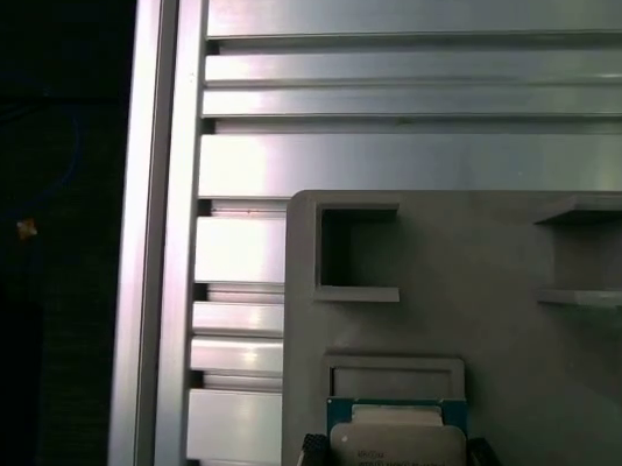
I'm trying to figure out if the cpu at 398,465 or the spot at pixel 529,329 is closer to the camera. Which?
Closer: the cpu at 398,465
Estimate the distance between the camera and the spot at pixel 297,239.
About 205 mm.
depth from camera for the spot at pixel 357,311
Roughly 198 mm.
Estimate the true distance between the spot at pixel 297,239 and the cpu at 398,465.
That's roughly 107 mm.
what's the real distance the spot at pixel 529,329 to the spot at pixel 357,311
Straight line: 73 mm.
What is the depth value of the spot at pixel 522,104?
It's 205 mm away.
If I'm looking through this camera, how far away is the spot at pixel 347,114?
Maybe 213 mm.
